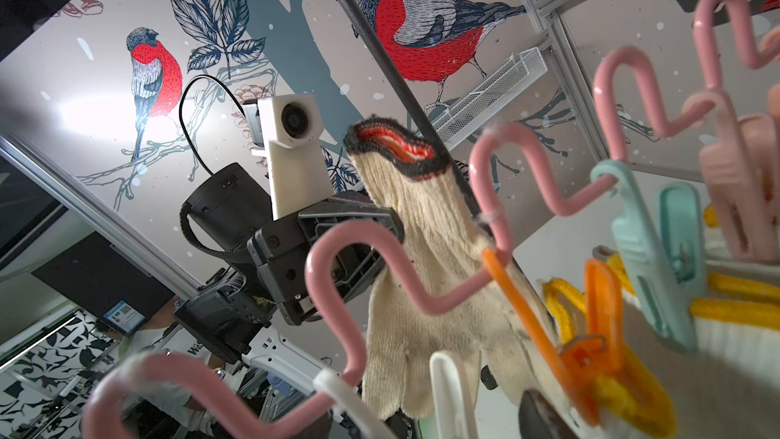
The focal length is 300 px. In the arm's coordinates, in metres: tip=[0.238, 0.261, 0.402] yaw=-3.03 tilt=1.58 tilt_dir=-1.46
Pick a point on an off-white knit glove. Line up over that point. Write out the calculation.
Off-white knit glove: at (406, 175)
Going straight down, the gripper lands at: (456, 438)
Offset right in the picture ≈ 0.017 m (as if seen from straight overhead; perspective puts the point's pixel left of the landing spot)
Offset up in the picture ≈ 0.078 m
Picture right, in the arm's axes = (cos(yaw), sin(yaw)) = (cos(-3.03), sin(-3.03)) = (-0.994, -0.111)
Picture up, in the arm's axes = (-sin(yaw), cos(yaw)) = (0.111, -0.994)
Move = offset right × picture right + offset up × picture up = 0.017 × (-0.994, -0.111) + 0.078 × (0.111, -0.994) = (-0.008, -0.079) m
Target = tip + move = (0.238, 0.261) + (-0.008, -0.079) = (0.230, 0.182) m
Distance to move = √((-0.008)² + (-0.079)²) = 0.079 m
Lined up before the move (within 0.02 m)? 0.079 ≥ 0.02, so no
